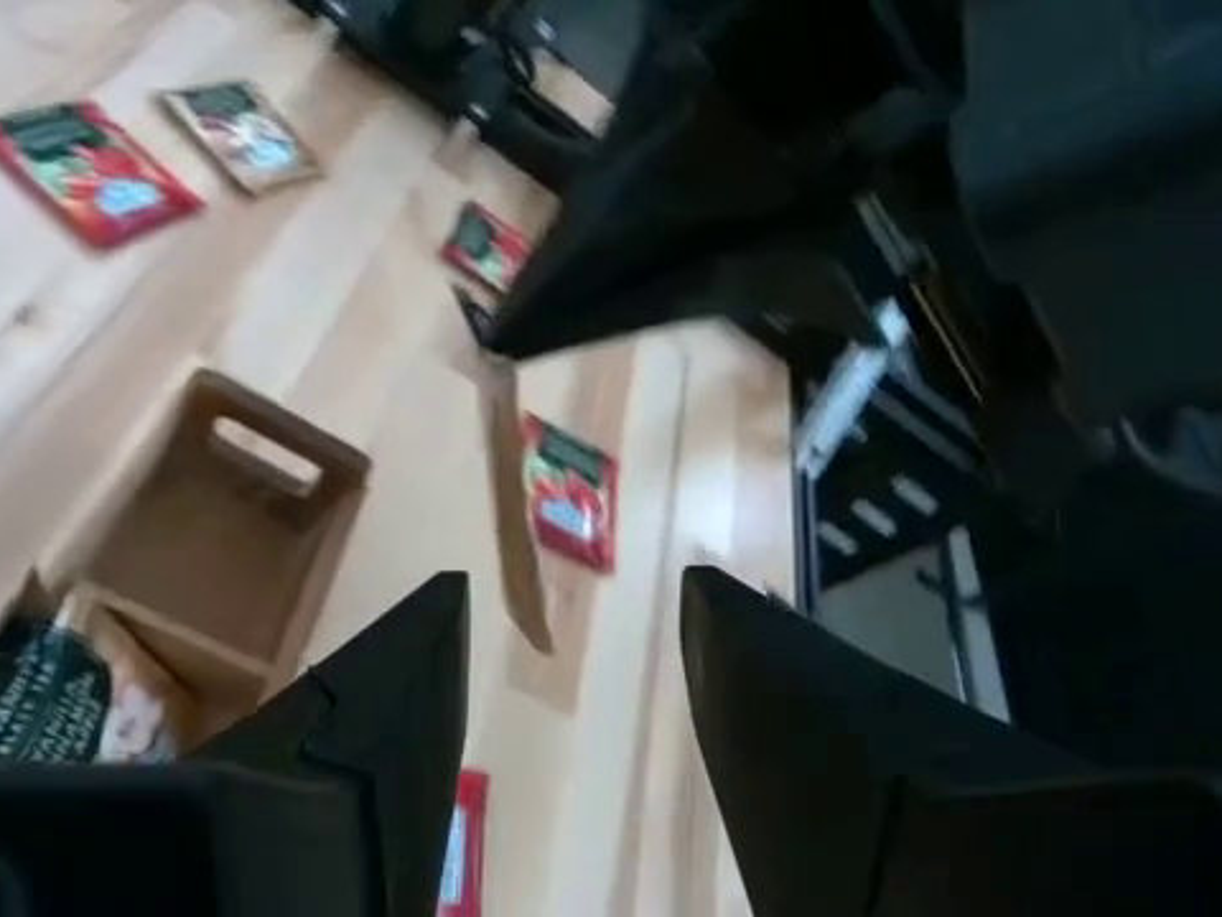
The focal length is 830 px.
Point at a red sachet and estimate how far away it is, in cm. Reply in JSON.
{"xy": [57, 143], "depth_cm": 36.8}
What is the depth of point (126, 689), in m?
0.234
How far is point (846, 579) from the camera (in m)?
0.808
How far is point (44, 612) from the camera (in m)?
0.213
